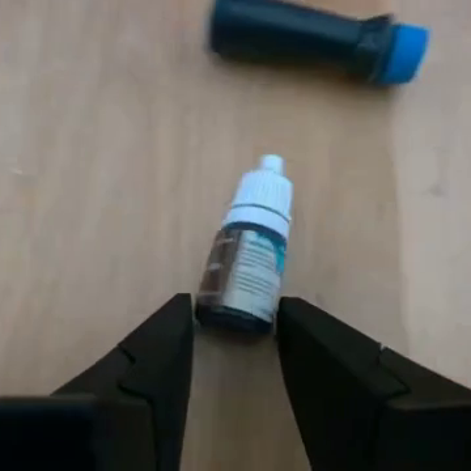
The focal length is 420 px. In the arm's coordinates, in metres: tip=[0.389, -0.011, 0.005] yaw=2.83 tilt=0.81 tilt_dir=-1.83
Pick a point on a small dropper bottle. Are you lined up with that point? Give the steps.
Small dropper bottle: at (249, 267)
Going straight down, the gripper lands at: (232, 309)
Error right in the image: about 0.004 m
Error up in the image: about 0.006 m
Image right, in the arm's axes = (cos(yaw), sin(yaw)) = (cos(2.83), sin(2.83)) = (-0.952, 0.307)
Image up, in the arm's axes = (-sin(yaw), cos(yaw)) = (-0.307, -0.952)
Move = error right * image right + error up * image up = 0.004 * (-0.952, 0.307) + 0.006 * (-0.307, -0.952) = (-0.006, -0.004) m
Target = tip + move = (0.389, -0.011) + (-0.006, -0.004) = (0.383, -0.015) m
Distance to move = sqrt((-0.006)^2 + (-0.004)^2) = 0.007 m
Lined up (within 0.02 m)? 0.007 < 0.02, so yes
